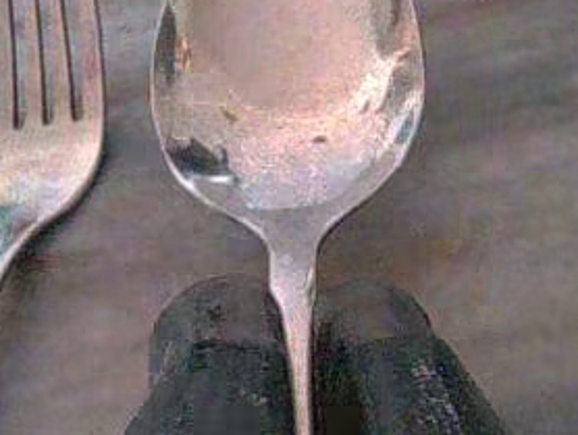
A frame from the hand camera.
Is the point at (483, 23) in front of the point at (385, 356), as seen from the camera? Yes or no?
No
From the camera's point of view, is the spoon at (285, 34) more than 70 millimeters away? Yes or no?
Yes
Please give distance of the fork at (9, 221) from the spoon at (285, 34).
Around 51 millimeters.
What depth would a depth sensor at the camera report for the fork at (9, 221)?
The depth is 129 millimeters.
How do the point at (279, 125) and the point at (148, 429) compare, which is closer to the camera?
Should be the point at (148, 429).
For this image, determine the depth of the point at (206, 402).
Close to 71 millimeters.
